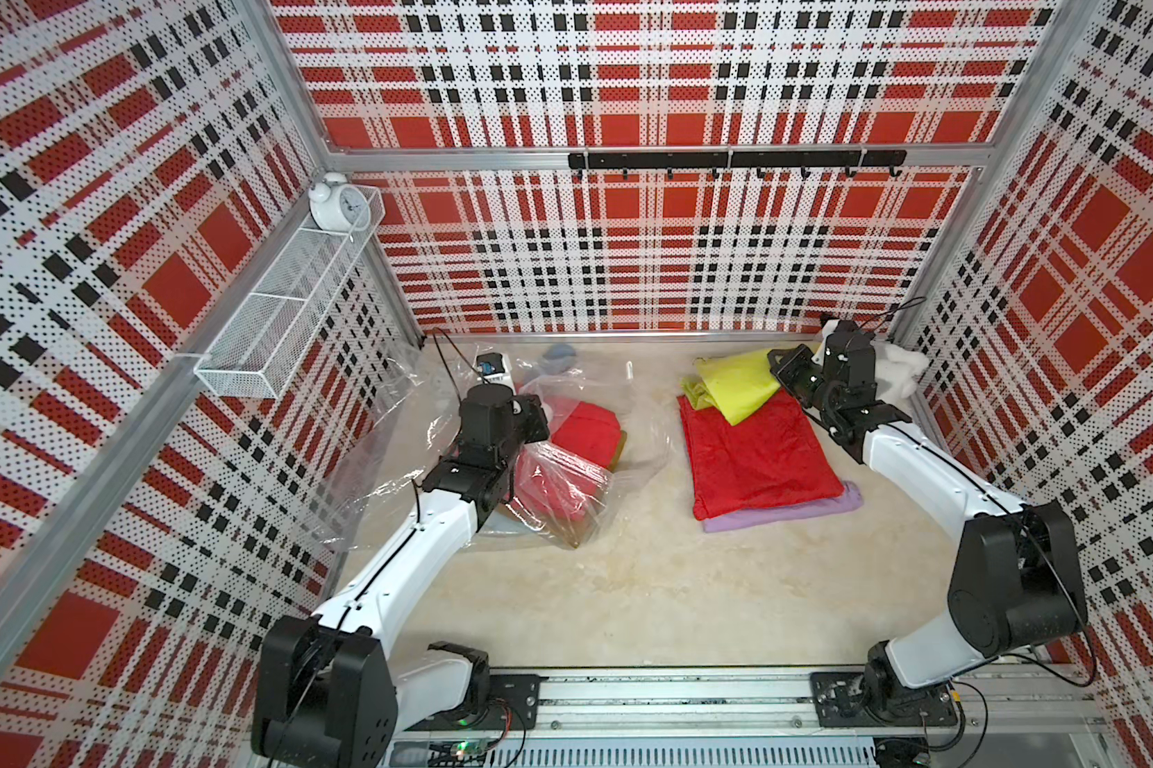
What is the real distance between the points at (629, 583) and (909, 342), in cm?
89.1
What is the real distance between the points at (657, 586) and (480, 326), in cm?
76.7
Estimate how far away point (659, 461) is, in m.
0.994
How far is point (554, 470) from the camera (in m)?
0.809
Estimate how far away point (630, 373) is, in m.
0.907
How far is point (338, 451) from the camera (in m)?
0.971
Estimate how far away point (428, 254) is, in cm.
109.9
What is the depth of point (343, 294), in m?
0.995
